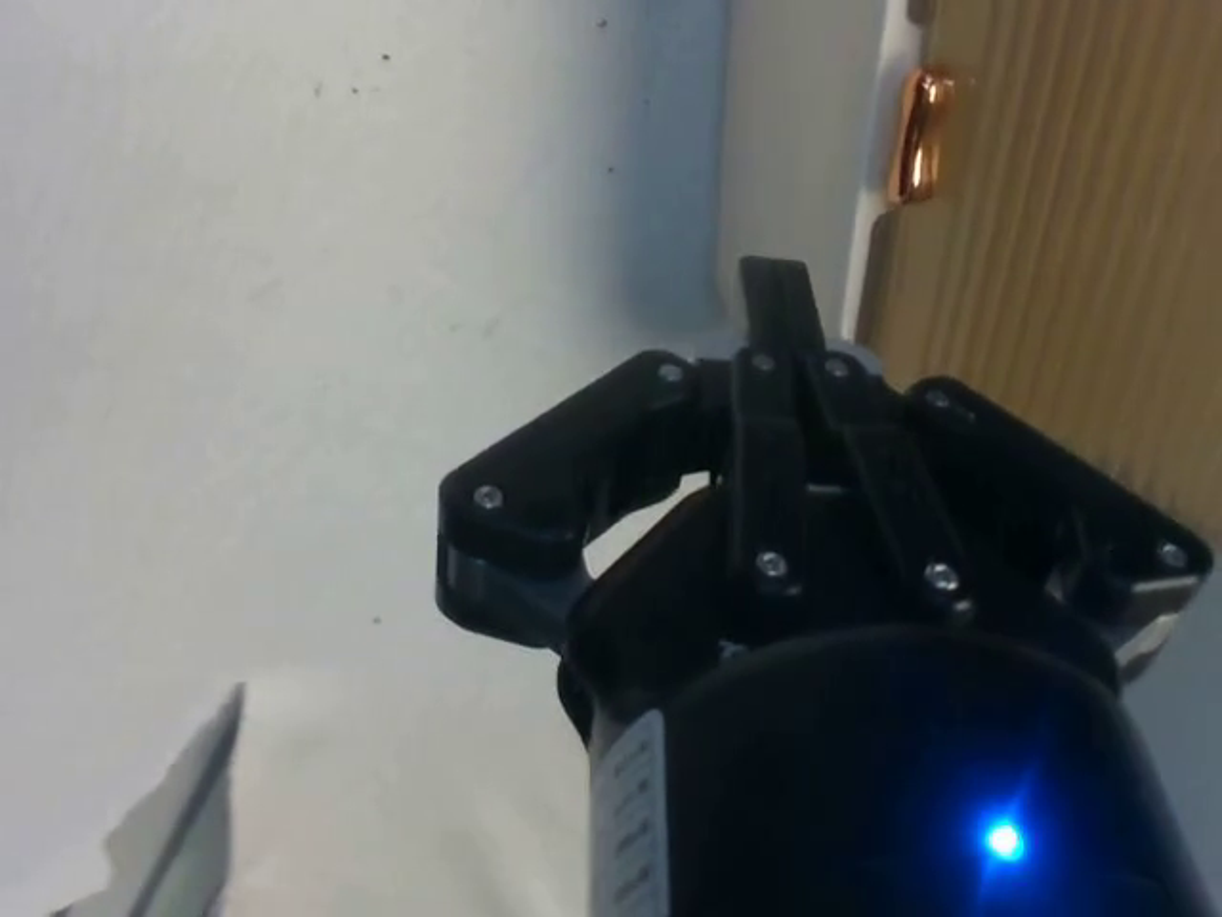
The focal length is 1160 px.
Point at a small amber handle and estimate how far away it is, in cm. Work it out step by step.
Location: (927, 86)
Opposite edges: (907, 204), (932, 69)
Apparent span = √((932 - 907)² + (204 - 69)²) = 137 px
True span ≈ 4.3 cm
Depth = focal length · true span / apparent span = 1160 · 4.3 / 137 = 36.4 cm
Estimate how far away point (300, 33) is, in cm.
42.3
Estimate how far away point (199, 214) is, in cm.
44.4
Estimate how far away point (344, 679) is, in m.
0.599
